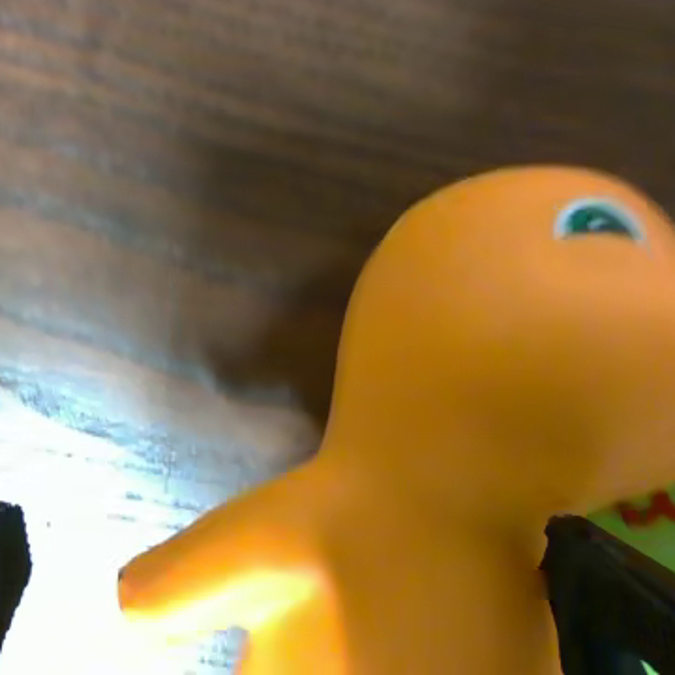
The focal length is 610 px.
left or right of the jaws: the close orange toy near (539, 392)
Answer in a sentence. The side of the gripper that the close orange toy near (539, 392) is on is the right.
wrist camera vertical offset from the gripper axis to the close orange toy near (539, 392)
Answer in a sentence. In the wrist camera image, the vertical offset of the close orange toy near (539, 392) from the gripper's pointing line is 2.7 cm up.
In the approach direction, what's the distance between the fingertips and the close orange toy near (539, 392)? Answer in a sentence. Counting only the direction the gripper points, the close orange toy near (539, 392) is ahead of the jaw tips by 0.6 cm.
